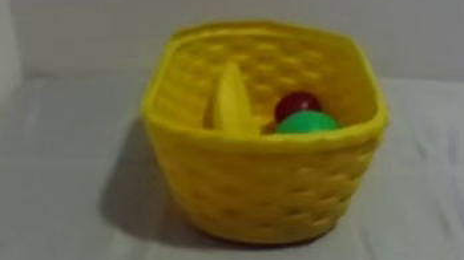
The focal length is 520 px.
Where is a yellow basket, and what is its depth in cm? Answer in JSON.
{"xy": [267, 181], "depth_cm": 34.8}
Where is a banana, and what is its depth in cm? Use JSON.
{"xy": [230, 98], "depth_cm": 51.5}
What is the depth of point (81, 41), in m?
0.675
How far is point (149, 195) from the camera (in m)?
0.464
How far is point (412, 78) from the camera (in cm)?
63.2
